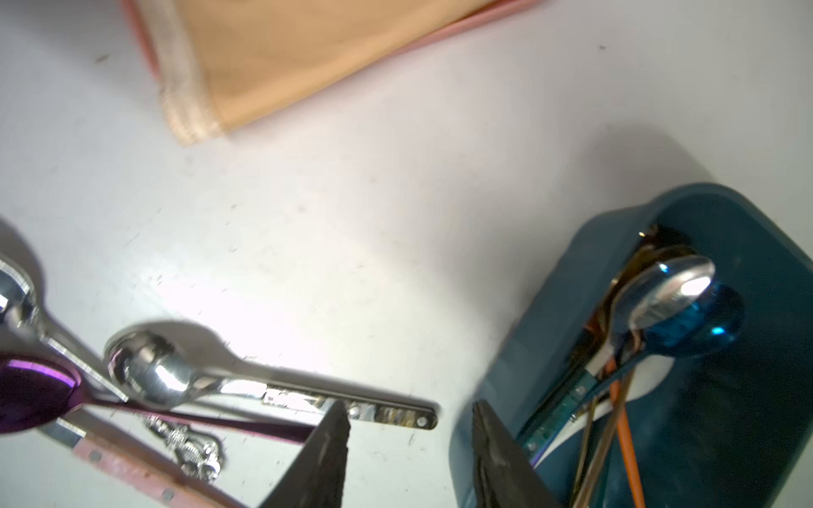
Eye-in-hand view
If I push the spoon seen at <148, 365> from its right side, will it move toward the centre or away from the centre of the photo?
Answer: away from the centre
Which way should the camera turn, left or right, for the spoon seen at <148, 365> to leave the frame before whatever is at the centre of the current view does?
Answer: right
